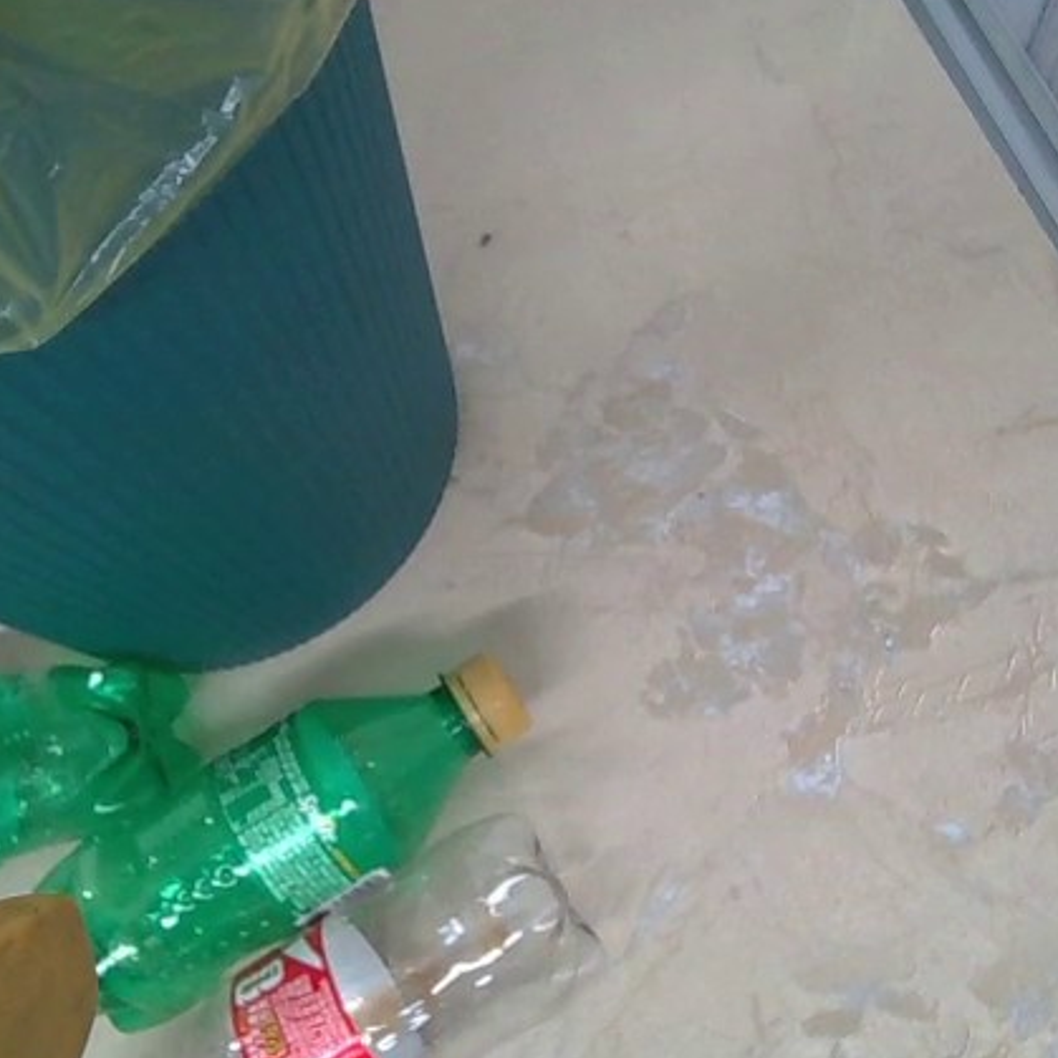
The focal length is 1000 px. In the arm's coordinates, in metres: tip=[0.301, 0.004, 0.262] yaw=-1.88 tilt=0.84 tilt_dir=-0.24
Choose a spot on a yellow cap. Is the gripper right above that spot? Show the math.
Yellow cap: pixel (486, 693)
Going straight down, the gripper lands at: (644, 963)
Offset right in the picture: about -0.047 m
Offset up in the picture: about 0.079 m
Picture right, in the arm's axes = (cos(yaw), sin(yaw)) = (cos(-1.88), sin(-1.88)) = (-0.304, -0.953)
Picture up, in the arm's axes = (-sin(yaw), cos(yaw)) = (0.953, -0.304)
Move = offset right * picture right + offset up * picture up = -0.047 * (-0.304, -0.953) + 0.079 * (0.953, -0.304) = (0.090, 0.021) m
Target = tip + move = (0.301, 0.004) + (0.090, 0.021) = (0.391, 0.025) m
Length of the move = sqrt(0.090^2 + 0.021^2) = 0.092 m
Lined up (within 0.02 m)? 0.092 >= 0.02, so no
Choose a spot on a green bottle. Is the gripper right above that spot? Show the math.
Green bottle: pixel (306, 814)
Going straight down, the gripper lands at: (644, 963)
Offset right in the picture: about -0.097 m
Offset up in the picture: about 0.039 m
Picture right, in the arm's axes = (cos(yaw), sin(yaw)) = (cos(-1.88), sin(-1.88)) = (-0.304, -0.953)
Picture up, in the arm's axes = (-sin(yaw), cos(yaw)) = (0.953, -0.304)
Move = offset right * picture right + offset up * picture up = -0.097 * (-0.304, -0.953) + 0.039 * (0.953, -0.304) = (0.067, 0.081) m
Target = tip + move = (0.301, 0.004) + (0.067, 0.081) = (0.368, 0.085) m
Length of the move = sqrt(0.067^2 + 0.081^2) = 0.105 m
Lined up (within 0.02 m)? 0.105 >= 0.02, so no
